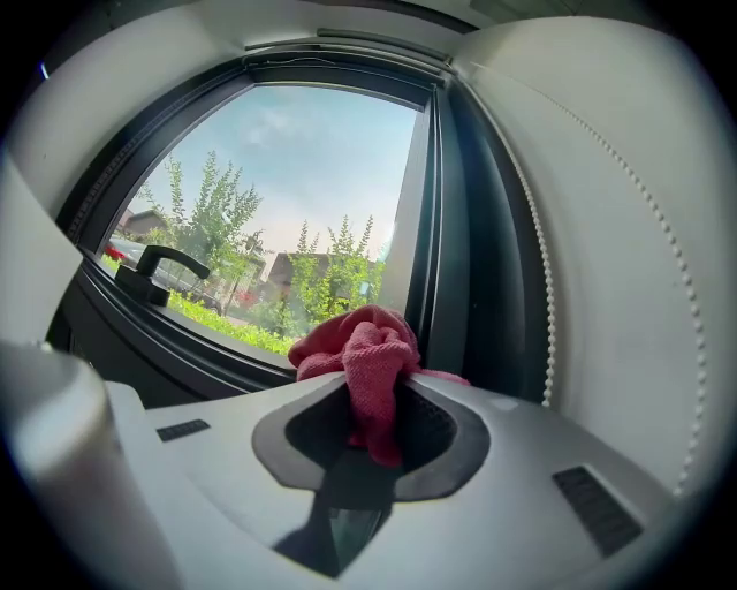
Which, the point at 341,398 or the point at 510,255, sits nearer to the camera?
the point at 341,398

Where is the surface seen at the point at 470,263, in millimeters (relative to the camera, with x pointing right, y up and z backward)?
(82, 22, -134)

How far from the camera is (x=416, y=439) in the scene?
74 mm

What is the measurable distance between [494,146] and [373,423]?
29.3 centimetres

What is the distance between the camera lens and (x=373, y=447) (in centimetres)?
8.2

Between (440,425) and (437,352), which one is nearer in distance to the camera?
(440,425)

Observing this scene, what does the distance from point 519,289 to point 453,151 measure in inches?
7.99

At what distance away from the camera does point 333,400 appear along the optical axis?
0.08 metres

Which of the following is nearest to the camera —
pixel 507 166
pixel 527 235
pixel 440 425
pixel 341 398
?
pixel 440 425

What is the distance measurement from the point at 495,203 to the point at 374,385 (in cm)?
17.6

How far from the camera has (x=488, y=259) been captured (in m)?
0.12

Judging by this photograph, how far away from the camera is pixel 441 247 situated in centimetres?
13.5

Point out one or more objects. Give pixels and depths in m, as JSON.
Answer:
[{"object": "cloth", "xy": [359, 342], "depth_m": 0.098}]

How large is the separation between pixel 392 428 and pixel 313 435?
45mm

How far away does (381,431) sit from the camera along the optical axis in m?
0.08

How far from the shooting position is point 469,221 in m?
0.15

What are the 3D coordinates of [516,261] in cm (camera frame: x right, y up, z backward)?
(10.5, 2.1, -10.5)

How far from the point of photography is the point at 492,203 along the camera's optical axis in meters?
0.13
